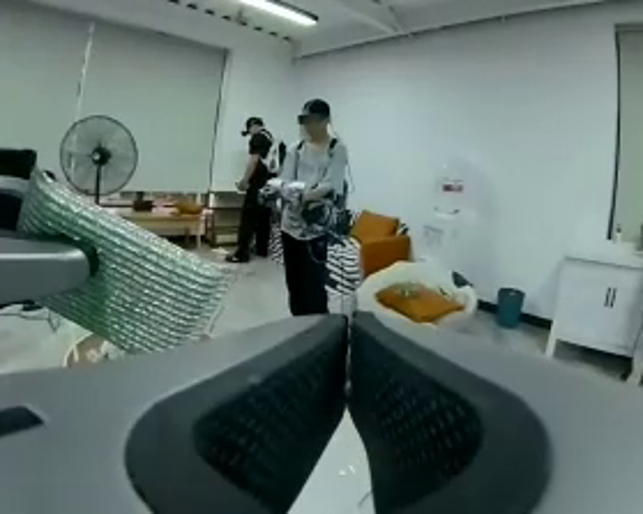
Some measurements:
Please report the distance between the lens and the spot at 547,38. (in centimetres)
Roughly 205.3 centimetres
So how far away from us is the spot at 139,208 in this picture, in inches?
Roughly 148.6 inches
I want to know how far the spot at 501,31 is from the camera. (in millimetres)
Roughly 2300 millimetres
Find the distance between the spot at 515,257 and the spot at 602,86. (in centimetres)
Roughly 150.1 centimetres
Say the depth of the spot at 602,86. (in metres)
Roughly 1.876 metres
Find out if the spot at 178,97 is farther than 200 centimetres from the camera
Yes
